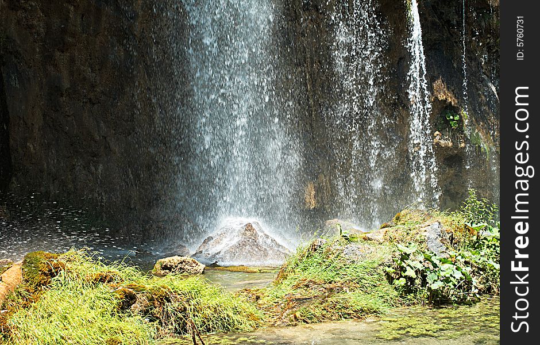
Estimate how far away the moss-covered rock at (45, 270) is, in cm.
371.3
